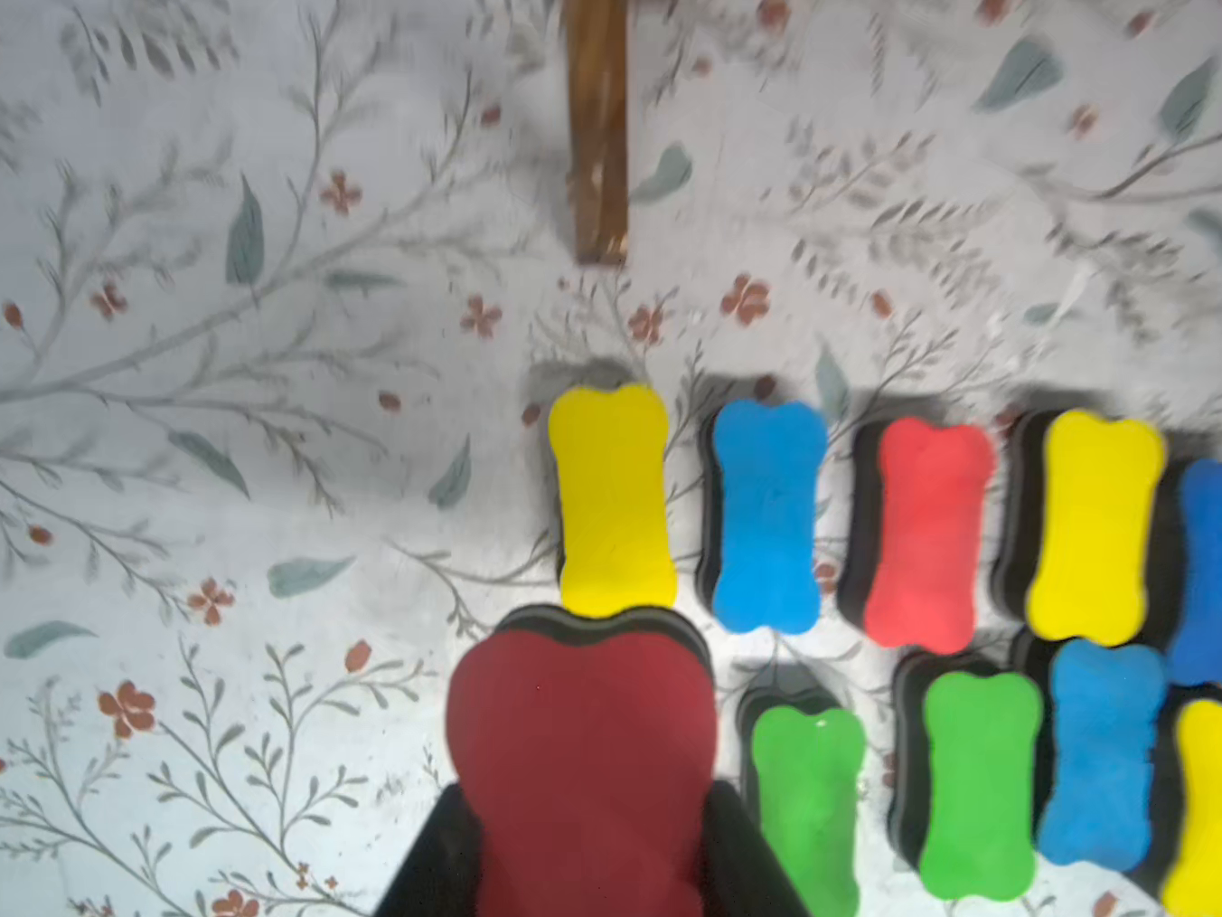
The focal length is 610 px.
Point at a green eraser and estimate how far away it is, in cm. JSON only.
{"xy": [982, 711], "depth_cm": 19.9}
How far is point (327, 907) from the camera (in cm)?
21.7
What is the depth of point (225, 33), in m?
0.207
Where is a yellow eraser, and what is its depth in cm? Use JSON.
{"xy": [608, 429], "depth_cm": 19.3}
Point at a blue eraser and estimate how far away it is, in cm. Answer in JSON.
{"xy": [1108, 685], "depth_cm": 19.8}
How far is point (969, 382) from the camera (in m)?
0.214
